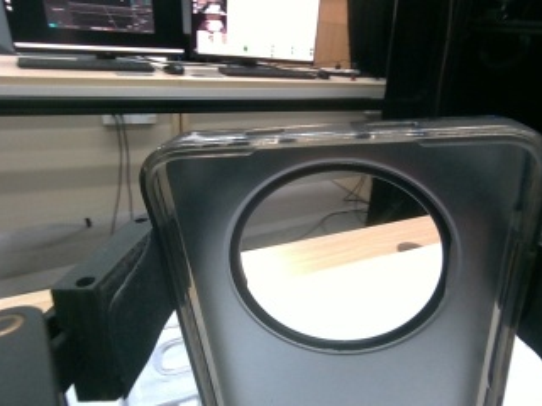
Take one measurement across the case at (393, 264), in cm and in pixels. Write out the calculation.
Physical span ≈ 7.8 cm
Endpoints: (167, 275), (533, 258)
Span in the image = sqrt((533 - 167)^2 + (275 - 258)^2) = 366 px
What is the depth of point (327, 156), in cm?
7.2
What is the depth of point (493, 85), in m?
1.456
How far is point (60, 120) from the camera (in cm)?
117.4
